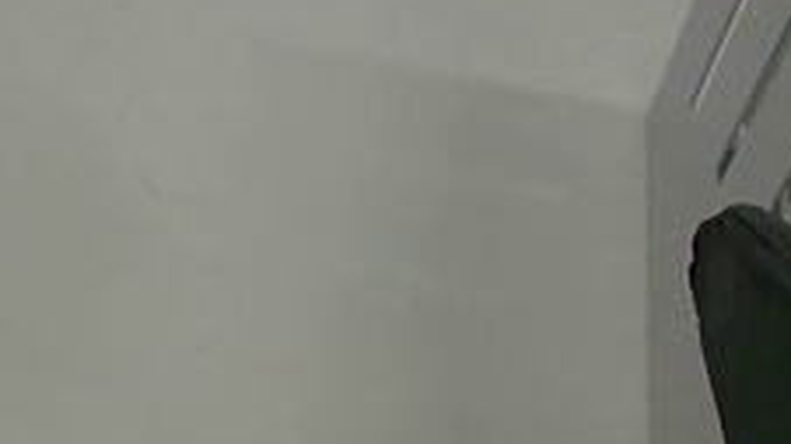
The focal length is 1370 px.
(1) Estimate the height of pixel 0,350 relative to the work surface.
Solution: 0.0 in
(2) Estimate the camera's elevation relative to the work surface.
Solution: 10.1 in
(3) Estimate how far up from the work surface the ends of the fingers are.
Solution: 5.3 in
